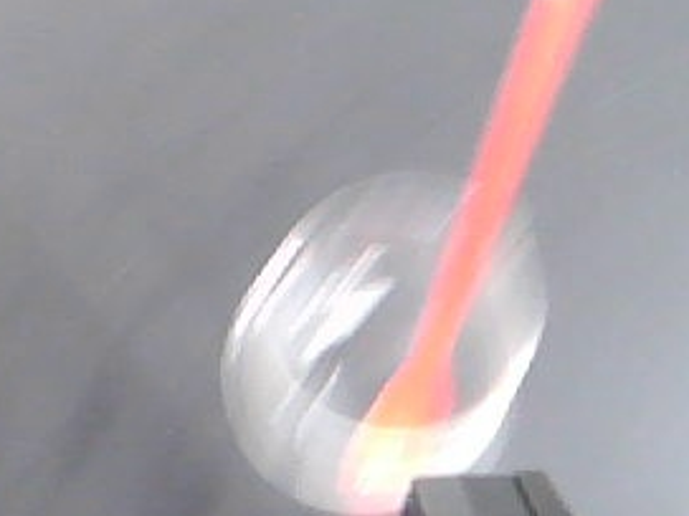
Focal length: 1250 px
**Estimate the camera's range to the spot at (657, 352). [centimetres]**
The camera is 32.4 centimetres from the spot at (657, 352).

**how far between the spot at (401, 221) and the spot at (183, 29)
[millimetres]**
Around 93 millimetres.

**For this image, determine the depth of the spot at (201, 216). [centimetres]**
It's about 35.2 centimetres away.

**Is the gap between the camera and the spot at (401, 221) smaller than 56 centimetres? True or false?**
True

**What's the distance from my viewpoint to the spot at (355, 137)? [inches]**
Maybe 14.0 inches.

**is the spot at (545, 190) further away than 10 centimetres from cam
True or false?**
True

